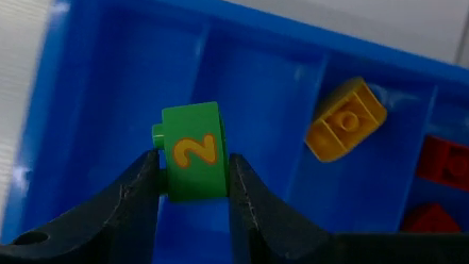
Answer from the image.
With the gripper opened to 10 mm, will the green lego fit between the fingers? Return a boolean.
false
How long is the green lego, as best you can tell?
~32 mm
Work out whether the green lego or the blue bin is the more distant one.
the blue bin
